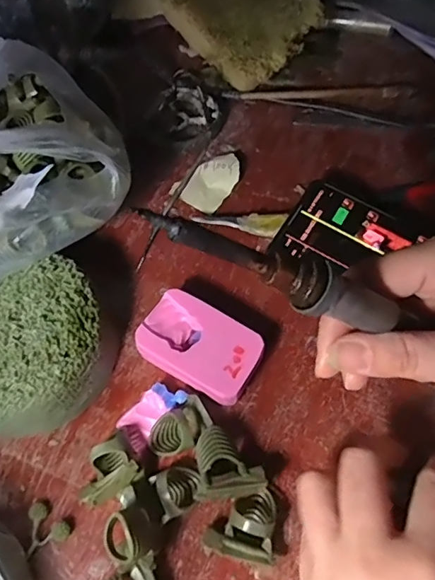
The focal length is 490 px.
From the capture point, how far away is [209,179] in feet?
1.213

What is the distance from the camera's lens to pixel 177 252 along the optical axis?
13.67 inches

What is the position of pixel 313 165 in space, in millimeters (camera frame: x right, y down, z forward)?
(76, -99, 383)

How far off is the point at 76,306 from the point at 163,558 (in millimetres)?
142

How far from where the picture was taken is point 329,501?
229 millimetres

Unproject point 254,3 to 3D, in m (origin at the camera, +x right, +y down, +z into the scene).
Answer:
(0.030, -0.236, 0.392)

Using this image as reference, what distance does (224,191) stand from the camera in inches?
14.41

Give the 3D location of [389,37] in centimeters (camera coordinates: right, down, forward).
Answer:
(15.1, -22.1, 42.2)

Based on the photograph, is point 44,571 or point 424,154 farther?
point 424,154

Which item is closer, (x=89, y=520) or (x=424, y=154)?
(x=89, y=520)

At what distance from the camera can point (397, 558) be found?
195 millimetres

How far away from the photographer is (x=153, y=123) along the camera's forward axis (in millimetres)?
395

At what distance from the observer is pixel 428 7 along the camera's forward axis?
1.483 feet

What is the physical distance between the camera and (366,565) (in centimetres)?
19.9

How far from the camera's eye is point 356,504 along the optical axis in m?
0.216

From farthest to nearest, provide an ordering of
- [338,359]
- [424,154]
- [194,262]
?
[424,154]
[194,262]
[338,359]

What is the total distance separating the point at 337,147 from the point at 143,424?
0.845 feet

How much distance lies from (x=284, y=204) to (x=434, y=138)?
5.20 inches

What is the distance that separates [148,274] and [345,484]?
0.594 ft

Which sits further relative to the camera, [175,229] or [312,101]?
[312,101]

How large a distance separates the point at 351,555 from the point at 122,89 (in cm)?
38.1

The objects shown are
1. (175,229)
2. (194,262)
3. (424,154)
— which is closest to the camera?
(175,229)

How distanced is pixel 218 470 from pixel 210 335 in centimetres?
7.6
